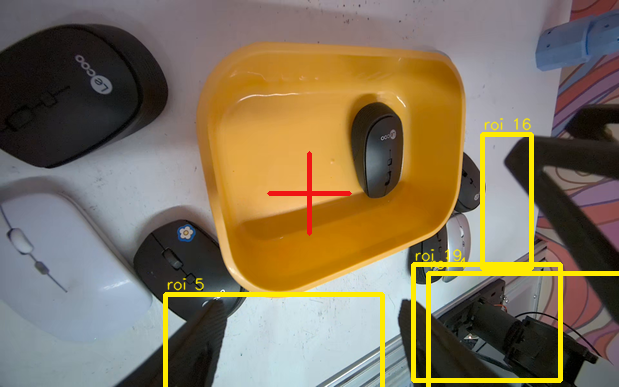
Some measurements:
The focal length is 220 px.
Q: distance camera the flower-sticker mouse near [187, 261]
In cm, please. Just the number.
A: 17
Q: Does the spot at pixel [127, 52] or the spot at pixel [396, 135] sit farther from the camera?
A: spot at pixel [396, 135]
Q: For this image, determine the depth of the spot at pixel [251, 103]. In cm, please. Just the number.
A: 19
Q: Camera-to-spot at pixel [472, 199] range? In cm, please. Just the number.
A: 31
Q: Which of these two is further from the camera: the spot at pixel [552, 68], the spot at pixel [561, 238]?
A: spot at pixel [552, 68]
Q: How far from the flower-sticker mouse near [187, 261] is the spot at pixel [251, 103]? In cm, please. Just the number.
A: 13
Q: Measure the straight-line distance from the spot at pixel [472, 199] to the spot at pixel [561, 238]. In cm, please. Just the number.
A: 23
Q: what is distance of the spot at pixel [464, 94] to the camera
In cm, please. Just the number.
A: 21
